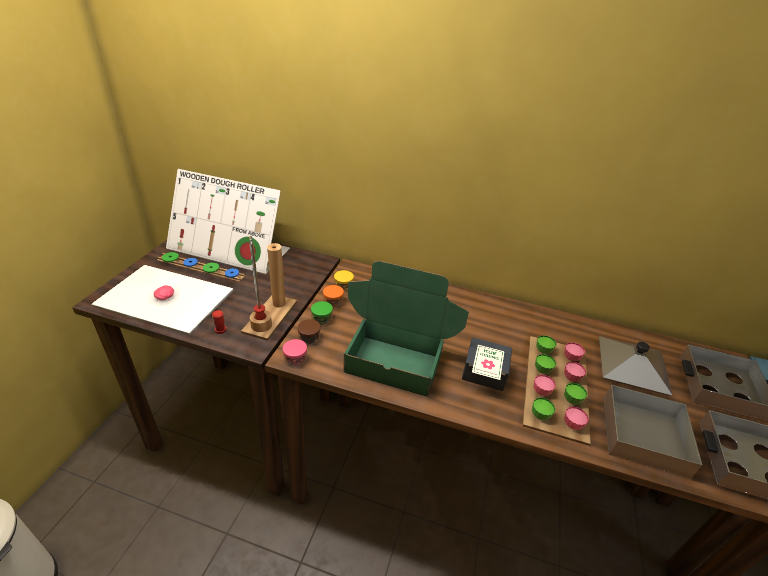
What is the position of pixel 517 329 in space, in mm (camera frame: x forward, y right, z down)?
(1508, 440, 137)

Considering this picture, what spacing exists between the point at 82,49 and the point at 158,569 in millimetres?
1791

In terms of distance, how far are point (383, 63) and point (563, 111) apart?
0.53 m

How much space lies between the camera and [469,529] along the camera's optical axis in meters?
1.77

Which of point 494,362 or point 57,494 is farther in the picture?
point 57,494

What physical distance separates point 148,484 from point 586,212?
1906mm

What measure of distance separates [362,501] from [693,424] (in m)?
1.20

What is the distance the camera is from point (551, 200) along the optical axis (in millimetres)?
1403

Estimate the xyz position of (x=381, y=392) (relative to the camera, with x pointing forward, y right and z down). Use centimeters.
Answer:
(125.9, -0.7, 28.8)

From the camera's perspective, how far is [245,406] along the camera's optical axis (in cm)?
215.5

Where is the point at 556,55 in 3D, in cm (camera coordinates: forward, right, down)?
(118.6, 44.7, -60.3)

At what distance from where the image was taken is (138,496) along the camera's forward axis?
178.4 centimetres

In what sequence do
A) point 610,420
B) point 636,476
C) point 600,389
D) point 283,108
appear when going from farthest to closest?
point 283,108, point 600,389, point 610,420, point 636,476

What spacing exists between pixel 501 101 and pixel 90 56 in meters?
1.39

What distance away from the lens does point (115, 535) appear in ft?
5.47

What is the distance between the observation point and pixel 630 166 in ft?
4.20

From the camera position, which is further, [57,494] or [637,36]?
[57,494]

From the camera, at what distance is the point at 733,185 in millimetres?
1230

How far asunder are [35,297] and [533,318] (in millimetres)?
1716

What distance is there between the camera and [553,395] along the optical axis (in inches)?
50.37

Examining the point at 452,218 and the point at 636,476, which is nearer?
the point at 636,476

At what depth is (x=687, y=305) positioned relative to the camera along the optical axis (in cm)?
145.9

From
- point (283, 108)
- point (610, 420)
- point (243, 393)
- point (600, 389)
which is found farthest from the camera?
point (243, 393)
